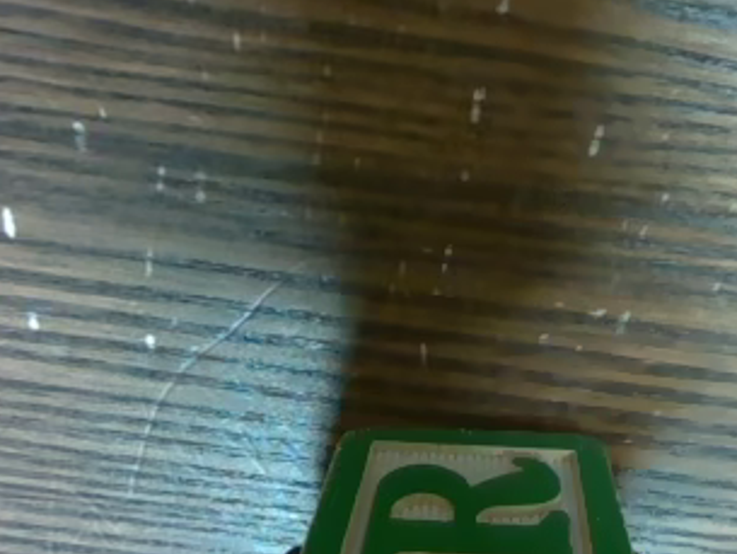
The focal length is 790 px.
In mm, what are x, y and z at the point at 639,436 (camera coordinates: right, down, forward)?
(34, 20, 93)

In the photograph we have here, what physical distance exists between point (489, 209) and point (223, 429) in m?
0.044

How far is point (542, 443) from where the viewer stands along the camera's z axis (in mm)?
91

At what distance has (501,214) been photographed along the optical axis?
8.5cm

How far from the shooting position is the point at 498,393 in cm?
9.4

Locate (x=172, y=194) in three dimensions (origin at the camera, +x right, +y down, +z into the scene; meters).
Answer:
(-0.021, -0.009, 0.090)

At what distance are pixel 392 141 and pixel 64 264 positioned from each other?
0.134ft

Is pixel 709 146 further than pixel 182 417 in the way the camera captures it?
No

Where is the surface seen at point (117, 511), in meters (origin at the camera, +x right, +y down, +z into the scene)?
(-0.033, 0.031, 0.110)

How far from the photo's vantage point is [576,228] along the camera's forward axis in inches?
3.30

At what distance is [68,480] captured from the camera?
0.108 m

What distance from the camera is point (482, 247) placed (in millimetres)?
87

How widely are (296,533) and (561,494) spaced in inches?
1.59

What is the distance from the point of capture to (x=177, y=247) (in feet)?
0.303

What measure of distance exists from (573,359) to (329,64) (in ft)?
0.140

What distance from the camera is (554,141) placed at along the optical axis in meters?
0.081

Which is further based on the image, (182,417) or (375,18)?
(182,417)

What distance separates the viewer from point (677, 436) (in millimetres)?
92

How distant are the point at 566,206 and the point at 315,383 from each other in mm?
37

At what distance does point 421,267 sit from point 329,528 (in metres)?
0.030
